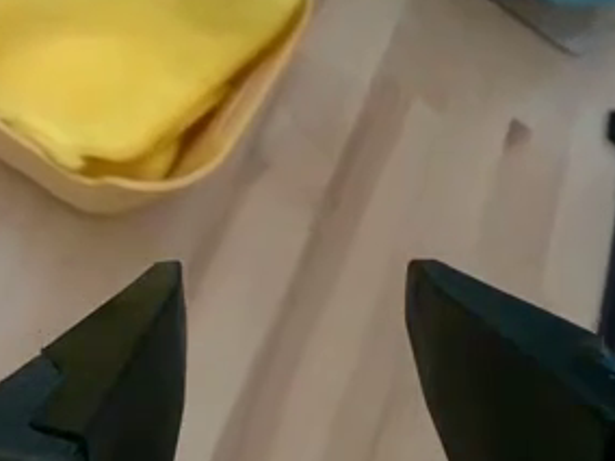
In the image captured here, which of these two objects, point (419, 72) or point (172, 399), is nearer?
point (172, 399)

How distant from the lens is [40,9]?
26.4 centimetres

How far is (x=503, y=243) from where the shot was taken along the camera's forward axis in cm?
42.4

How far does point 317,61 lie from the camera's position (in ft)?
1.309

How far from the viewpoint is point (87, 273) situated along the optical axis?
30.1 centimetres

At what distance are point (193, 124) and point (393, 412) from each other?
0.169m

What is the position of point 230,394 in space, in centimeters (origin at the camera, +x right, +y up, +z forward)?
(-3.5, -7.3, 31.7)

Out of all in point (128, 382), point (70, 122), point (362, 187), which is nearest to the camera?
point (128, 382)

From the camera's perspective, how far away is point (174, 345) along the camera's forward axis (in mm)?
93

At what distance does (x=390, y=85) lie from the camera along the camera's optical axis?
0.421 m

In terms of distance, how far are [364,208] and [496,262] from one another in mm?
89

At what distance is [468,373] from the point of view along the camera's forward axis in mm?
87

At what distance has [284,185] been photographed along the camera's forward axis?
363mm

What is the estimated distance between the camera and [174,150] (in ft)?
1.018

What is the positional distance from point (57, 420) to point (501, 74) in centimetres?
45.4

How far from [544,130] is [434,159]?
9.9 centimetres

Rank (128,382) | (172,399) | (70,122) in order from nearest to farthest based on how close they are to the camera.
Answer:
1. (128,382)
2. (172,399)
3. (70,122)

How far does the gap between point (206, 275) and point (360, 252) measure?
8.8 centimetres

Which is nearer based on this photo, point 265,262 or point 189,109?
point 189,109

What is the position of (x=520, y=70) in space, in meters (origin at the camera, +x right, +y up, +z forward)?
(0.142, 0.108, 0.482)

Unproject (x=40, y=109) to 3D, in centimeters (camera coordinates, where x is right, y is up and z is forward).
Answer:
(-10.7, 4.8, 26.7)

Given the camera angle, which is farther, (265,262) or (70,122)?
(265,262)

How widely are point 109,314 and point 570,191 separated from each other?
430mm
